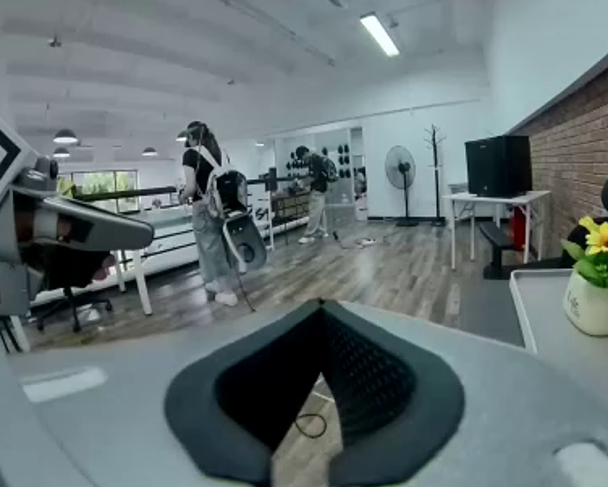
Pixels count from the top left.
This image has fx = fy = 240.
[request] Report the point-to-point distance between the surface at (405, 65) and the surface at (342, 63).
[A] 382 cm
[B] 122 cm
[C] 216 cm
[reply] [B]
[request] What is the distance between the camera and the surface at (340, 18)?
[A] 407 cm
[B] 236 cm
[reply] [B]
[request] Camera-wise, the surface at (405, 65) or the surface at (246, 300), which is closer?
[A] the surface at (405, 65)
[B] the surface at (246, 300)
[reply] [B]
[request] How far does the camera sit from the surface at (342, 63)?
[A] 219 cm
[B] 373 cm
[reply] [B]
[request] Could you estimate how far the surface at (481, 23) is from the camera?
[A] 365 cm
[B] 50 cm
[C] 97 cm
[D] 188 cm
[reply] [D]
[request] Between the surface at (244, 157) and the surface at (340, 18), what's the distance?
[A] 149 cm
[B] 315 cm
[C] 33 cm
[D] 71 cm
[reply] [B]
